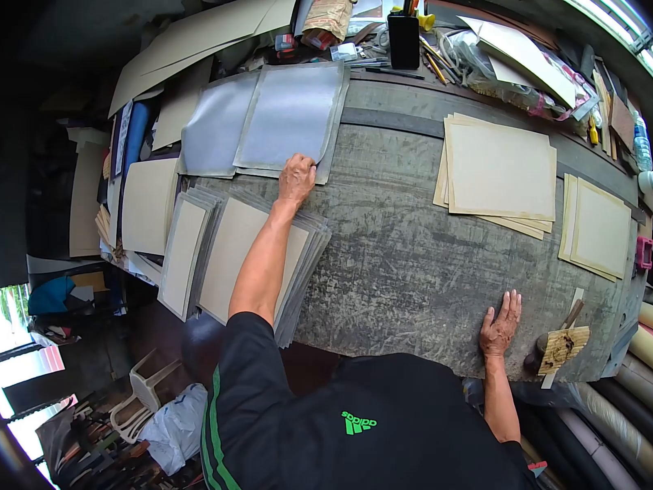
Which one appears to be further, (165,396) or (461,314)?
(165,396)

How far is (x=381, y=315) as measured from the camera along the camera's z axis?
56.1 cm

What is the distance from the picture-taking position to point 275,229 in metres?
0.45

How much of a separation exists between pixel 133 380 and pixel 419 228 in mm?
2231

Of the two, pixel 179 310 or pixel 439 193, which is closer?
pixel 439 193

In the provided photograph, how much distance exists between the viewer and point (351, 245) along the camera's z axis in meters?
0.57

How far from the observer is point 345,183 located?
571 millimetres

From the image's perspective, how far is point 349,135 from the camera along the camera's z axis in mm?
561

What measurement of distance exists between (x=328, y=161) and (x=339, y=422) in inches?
20.68

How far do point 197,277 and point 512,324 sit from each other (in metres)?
0.81

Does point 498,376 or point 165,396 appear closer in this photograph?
point 498,376

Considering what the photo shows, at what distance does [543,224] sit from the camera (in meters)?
0.45

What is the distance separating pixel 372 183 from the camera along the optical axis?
55.6cm

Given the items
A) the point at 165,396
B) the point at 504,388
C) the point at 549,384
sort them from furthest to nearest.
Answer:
the point at 165,396, the point at 549,384, the point at 504,388

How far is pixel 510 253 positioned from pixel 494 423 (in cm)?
38.6

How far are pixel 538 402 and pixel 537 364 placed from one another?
0.98m

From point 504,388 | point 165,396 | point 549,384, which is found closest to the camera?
point 504,388

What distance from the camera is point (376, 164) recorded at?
0.55 meters

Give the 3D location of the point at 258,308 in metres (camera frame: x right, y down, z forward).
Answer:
(-0.105, 0.096, 0.368)

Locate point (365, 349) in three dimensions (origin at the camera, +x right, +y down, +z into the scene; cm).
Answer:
(9.4, 25.4, 57.1)

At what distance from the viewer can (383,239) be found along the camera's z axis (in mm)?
555

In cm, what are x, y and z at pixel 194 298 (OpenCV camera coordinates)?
(-37.2, 14.6, 62.3)

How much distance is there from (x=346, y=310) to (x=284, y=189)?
0.31 metres
